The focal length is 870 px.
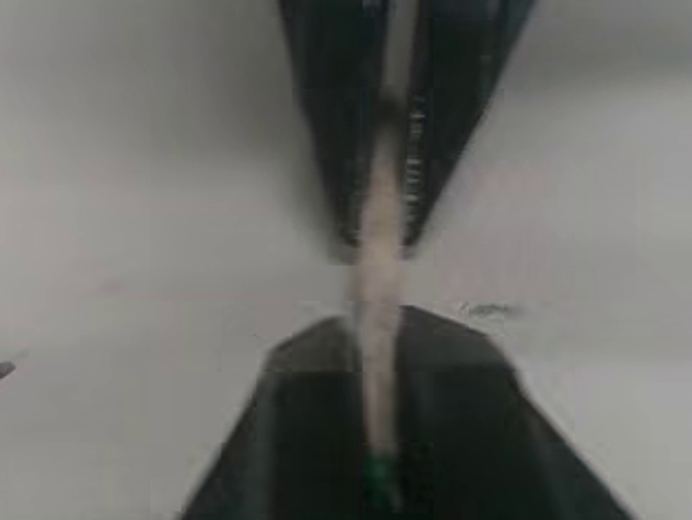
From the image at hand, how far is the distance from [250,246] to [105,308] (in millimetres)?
19

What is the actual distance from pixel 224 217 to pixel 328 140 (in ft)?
0.064

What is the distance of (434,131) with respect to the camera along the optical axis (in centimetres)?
9.8

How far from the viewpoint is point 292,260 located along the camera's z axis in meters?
0.106

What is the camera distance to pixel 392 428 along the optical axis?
8.2 centimetres

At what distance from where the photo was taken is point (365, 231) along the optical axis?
0.105m

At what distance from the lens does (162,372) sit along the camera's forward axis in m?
0.100

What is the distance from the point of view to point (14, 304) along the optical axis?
107 mm

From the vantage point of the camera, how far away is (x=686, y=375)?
3.88 inches

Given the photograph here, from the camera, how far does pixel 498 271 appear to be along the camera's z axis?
104 mm

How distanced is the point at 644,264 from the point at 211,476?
0.060 m

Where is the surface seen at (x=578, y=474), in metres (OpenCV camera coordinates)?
(0.019, 0.017, 0.071)

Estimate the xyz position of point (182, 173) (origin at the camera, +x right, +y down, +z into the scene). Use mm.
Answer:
(-22, -11, 114)

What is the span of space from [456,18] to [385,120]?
2.2cm

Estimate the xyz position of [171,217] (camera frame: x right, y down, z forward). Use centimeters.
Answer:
(-2.2, -0.5, 11.1)

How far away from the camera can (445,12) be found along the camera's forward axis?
0.089 metres
